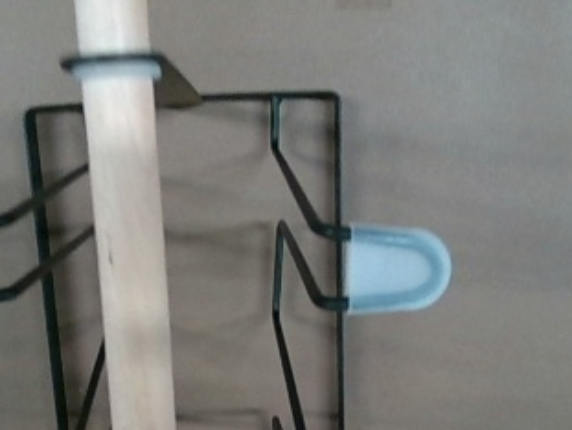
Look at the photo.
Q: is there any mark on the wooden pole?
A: yes, there's a small dark mark partway down its pale surface.
Q: What's the depth to the rod at pixel (137, 370)?
A: 13.2 cm.
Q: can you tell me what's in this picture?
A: a dark wire frame against a plain greyish-brown surface, with a pale wooden pole running down through a loop at the top and a light blue rounded piece on the right side.
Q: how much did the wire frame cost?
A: i can't tell the price of the wire frame from a photo.
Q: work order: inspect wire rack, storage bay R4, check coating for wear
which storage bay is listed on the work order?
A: the work order lists storage bay R4.
